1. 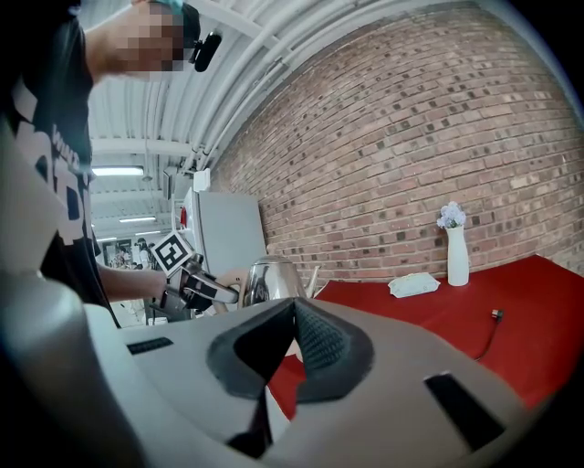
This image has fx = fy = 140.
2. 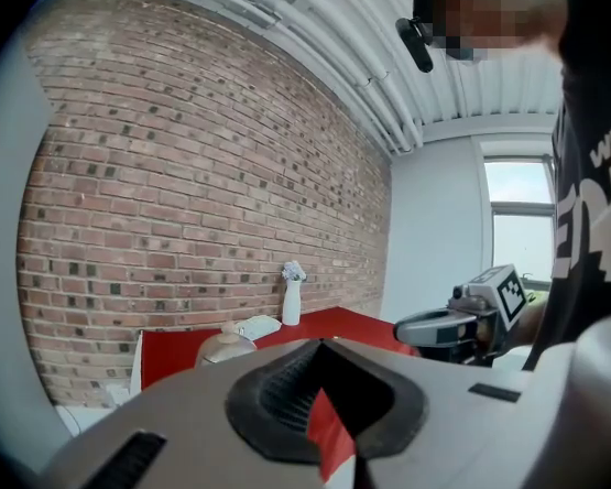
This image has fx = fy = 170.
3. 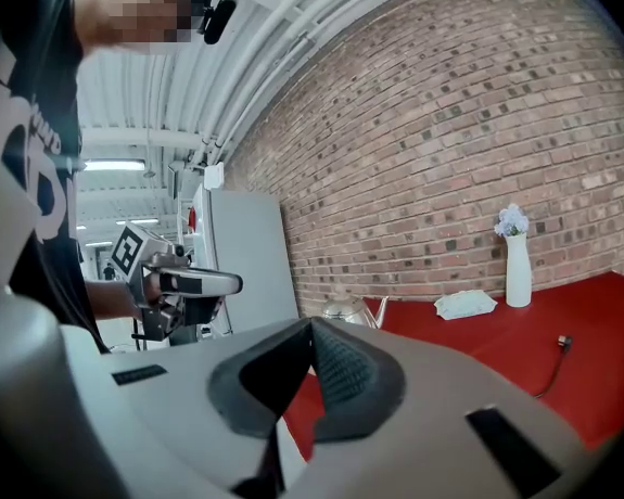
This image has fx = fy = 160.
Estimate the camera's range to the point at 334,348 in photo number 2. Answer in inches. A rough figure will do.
4

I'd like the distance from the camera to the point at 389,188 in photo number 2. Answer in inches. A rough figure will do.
75

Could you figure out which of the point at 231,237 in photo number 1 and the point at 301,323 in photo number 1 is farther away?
point at 231,237 in photo number 1

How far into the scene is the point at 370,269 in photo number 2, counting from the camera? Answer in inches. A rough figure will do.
63

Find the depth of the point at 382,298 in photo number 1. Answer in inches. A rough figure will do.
19

